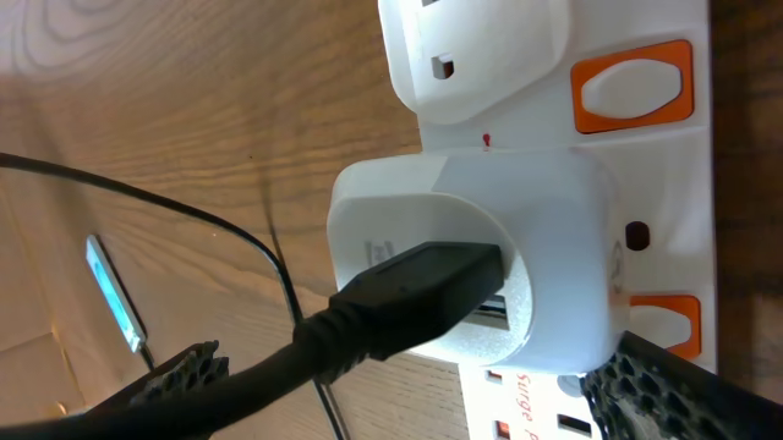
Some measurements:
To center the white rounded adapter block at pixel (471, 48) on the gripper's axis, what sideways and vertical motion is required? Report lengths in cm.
2.0 right, then 6.9 up
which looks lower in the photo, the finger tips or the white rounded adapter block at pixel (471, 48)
The finger tips.
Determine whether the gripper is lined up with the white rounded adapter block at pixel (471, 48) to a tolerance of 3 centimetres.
No.
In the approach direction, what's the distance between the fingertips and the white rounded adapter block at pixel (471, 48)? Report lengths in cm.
3.2
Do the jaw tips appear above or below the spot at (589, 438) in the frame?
Above.
